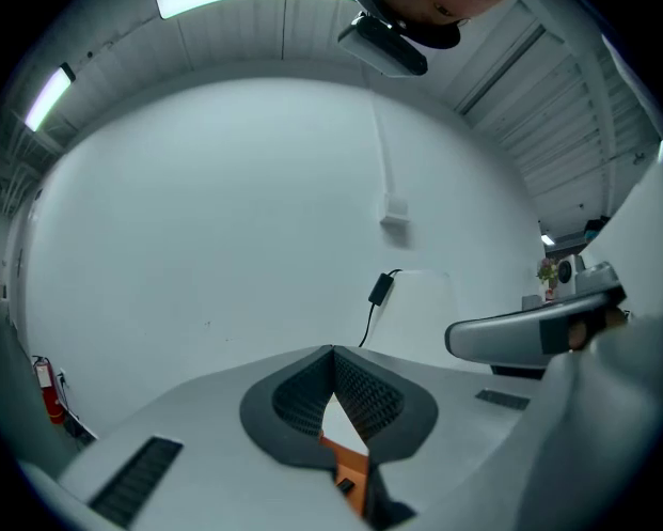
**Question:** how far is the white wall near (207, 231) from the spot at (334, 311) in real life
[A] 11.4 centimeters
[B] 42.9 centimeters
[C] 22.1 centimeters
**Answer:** B

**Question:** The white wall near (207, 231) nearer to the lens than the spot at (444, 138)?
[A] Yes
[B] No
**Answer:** A

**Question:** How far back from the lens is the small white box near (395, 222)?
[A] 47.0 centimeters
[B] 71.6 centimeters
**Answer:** A

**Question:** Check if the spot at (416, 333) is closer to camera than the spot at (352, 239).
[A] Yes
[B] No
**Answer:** A

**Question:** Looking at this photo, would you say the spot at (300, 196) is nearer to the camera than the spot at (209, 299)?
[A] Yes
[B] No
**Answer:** B

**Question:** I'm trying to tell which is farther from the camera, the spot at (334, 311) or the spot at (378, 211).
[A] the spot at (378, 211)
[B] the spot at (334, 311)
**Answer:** A

